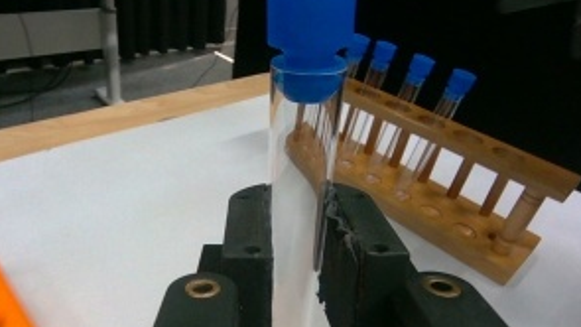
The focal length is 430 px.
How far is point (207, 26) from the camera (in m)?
2.55
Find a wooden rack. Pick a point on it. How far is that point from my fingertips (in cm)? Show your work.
Where the fingertips would meet: pixel (292, 235), depth ≈ 11.4 cm
Wooden rack: pixel (489, 241), depth ≈ 33.4 cm
Ahead = object depth − fingertip depth = 33.4 − 11.4 = 22.0 cm
Right of the fingertips ≈ 17.3 cm
Down from the fingertips ≈ 1.9 cm
Total distance = √(ahead² + right² + down²) = √(22.0² + 17.3² + 1.9²) = 28.1 cm
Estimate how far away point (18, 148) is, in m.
0.42
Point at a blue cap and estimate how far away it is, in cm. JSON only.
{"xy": [310, 2], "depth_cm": 6.8}
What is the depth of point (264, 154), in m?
0.43
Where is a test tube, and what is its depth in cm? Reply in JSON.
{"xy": [416, 170], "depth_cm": 38.4}
